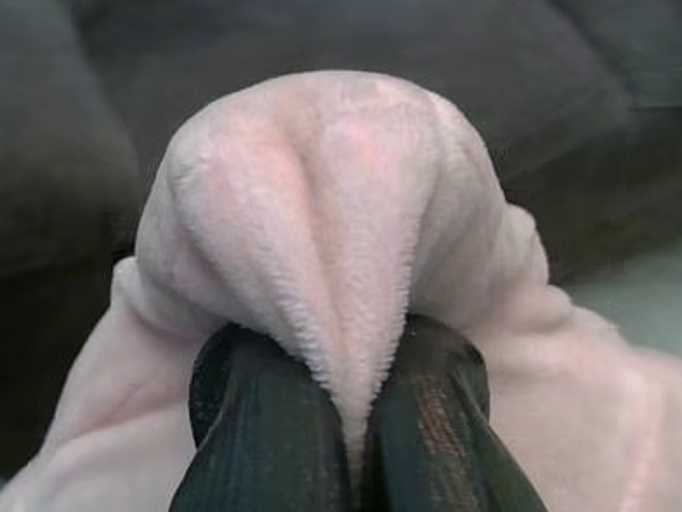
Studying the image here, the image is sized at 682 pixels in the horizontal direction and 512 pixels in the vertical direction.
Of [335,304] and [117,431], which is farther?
[117,431]

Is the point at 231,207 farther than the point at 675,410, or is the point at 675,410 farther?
the point at 675,410

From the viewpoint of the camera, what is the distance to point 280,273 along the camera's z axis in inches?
2.89

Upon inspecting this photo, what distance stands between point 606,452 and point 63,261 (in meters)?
0.43

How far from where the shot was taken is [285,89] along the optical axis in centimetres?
9.4

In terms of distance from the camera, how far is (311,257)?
75mm

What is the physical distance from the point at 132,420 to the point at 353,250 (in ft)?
0.22

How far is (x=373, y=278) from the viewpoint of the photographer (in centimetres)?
7.5

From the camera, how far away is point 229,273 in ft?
0.25

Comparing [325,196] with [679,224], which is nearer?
[325,196]

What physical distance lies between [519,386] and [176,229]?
0.06 metres

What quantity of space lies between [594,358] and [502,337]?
0.059 feet

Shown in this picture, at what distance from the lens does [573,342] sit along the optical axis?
126 millimetres

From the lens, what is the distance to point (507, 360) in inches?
4.59

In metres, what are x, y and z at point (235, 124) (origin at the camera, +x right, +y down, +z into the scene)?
(-0.013, -0.016, 0.085)

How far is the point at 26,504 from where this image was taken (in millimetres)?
124

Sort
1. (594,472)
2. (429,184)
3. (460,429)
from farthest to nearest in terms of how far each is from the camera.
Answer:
1. (594,472)
2. (429,184)
3. (460,429)

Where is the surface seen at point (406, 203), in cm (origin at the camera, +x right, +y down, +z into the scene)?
(0.7, -0.6, 8.2)

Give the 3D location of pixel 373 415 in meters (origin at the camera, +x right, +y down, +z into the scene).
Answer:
(0.003, 0.015, 0.067)

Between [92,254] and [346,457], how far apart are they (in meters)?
0.46

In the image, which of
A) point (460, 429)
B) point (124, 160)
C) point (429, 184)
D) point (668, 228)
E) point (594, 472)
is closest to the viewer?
point (460, 429)

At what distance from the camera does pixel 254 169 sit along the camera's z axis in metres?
0.08
